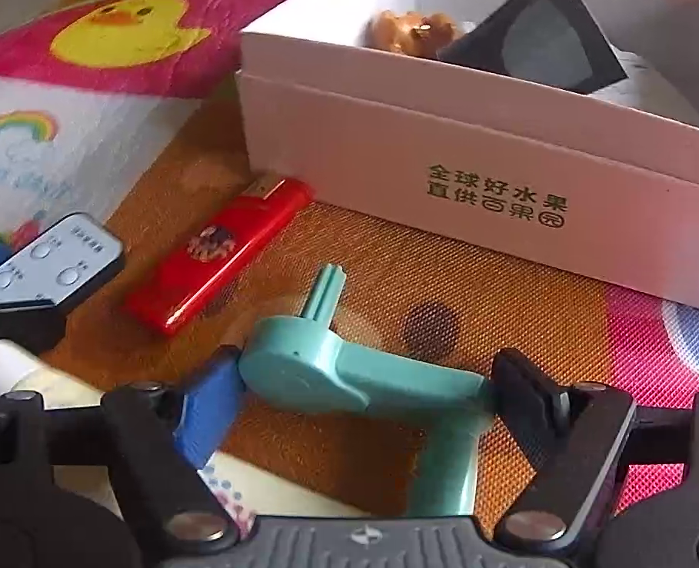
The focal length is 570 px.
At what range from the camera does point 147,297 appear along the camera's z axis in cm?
17.8

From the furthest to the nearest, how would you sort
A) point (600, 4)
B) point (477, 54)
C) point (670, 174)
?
point (600, 4)
point (477, 54)
point (670, 174)

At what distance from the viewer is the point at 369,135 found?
188 mm

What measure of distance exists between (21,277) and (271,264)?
89 millimetres

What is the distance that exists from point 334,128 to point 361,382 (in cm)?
9.8

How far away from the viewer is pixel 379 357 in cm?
13.4

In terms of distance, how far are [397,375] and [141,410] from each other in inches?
2.43

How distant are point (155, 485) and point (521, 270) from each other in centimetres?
15.8

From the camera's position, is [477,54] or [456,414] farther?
[477,54]

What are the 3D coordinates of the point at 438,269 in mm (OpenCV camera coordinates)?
(31, -5, 197)

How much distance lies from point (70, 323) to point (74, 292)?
0.044ft

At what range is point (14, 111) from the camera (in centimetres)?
27.4

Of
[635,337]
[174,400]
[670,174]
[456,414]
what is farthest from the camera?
[635,337]

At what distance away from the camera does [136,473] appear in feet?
0.221

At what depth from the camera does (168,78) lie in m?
0.298

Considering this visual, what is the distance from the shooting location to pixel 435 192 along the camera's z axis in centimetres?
19.2

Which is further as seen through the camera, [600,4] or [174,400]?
[600,4]

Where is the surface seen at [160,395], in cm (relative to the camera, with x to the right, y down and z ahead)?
(-3.5, 2.1, 10.2)

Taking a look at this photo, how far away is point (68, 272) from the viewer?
0.179m

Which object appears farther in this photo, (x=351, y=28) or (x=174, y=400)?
(x=351, y=28)

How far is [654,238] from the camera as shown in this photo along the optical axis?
167mm

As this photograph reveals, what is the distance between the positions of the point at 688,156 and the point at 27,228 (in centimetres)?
24.6

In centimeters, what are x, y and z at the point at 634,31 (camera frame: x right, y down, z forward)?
(16.8, -14.5, 28.3)
